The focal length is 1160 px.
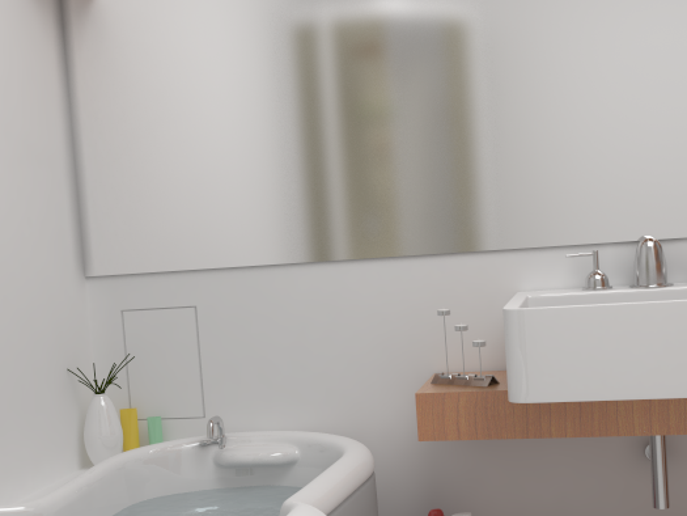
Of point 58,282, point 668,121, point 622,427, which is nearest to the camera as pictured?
point 622,427

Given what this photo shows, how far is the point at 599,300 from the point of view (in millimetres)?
3022

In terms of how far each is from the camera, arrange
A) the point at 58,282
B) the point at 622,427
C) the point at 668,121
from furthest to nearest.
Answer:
1. the point at 58,282
2. the point at 668,121
3. the point at 622,427

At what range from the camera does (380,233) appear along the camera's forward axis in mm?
3269

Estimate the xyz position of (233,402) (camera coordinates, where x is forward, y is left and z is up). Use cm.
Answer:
(339, 32, -43)

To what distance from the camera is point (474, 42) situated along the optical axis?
3190mm

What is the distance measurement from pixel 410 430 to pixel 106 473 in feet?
2.84

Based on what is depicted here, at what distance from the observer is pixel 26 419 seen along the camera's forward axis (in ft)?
10.0

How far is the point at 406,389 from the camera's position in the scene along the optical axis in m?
3.28

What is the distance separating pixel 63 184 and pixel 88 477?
0.93 meters

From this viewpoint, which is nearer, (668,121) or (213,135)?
(668,121)

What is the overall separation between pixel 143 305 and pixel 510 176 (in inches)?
45.0

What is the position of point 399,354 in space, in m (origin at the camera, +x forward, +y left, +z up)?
(3.28, -0.16, -0.27)

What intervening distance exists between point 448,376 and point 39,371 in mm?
1111

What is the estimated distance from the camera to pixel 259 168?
334cm

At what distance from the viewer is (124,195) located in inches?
135

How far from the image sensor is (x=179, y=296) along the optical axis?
3.42 meters

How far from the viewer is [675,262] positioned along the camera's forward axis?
311 centimetres

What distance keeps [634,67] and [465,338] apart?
85cm

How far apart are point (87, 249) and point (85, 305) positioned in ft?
0.55

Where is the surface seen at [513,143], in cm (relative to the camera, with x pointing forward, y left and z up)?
(318, -46, 31)

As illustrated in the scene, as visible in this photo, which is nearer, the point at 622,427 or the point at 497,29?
the point at 622,427
